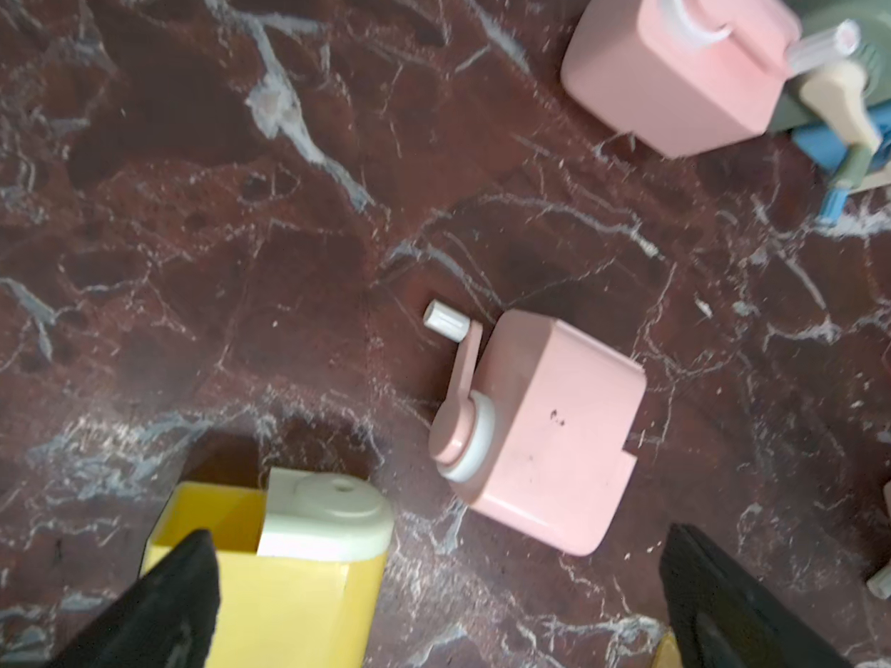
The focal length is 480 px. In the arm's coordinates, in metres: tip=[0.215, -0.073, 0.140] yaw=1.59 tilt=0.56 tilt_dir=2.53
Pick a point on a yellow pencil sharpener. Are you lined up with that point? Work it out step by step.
Yellow pencil sharpener: pixel (290, 597)
Going straight down, the gripper lands at: (343, 387)
Gap right in the image ≈ -0.026 m
Gap up in the image ≈ -0.055 m
Image right, in the arm's axes = (cos(yaw), sin(yaw)) = (cos(1.59), sin(1.59)) = (-0.019, 1.000)
Image up, in the arm's axes = (-sin(yaw), cos(yaw)) = (-1.000, -0.019)
Move = gap right × image right + gap up × image up = -0.026 × (-0.019, 1.000) + (-0.055) × (-1.000, -0.019) = (0.055, -0.025) m
Goal = tip + move = (0.215, -0.073) + (0.055, -0.025) = (0.270, -0.098) m
Length of the move = √(0.055² + (-0.025)²) = 0.060 m
Lined up (within 0.02 m)? 0.060 ≥ 0.02, so no
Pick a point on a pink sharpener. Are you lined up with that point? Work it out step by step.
Pink sharpener: pixel (543, 433)
Going straight down, the gripper lands at: (343, 387)
Gap right in the image ≈ 0.067 m
Gap up in the image ≈ -0.009 m
Image right, in the arm's axes = (cos(yaw), sin(yaw)) = (cos(1.59), sin(1.59)) = (-0.019, 1.000)
Image up, in the arm's axes = (-sin(yaw), cos(yaw)) = (-1.000, -0.019)
Move = gap right × image right + gap up × image up = 0.067 × (-0.019, 1.000) + (-0.009) × (-1.000, -0.019) = (0.008, 0.067) m
Goal = tip + move = (0.215, -0.073) + (0.008, 0.067) = (0.223, -0.006) m
Length of the move = √(0.008² + 0.067²) = 0.067 m
Lined up (within 0.02 m)? 0.067 ≥ 0.02, so no
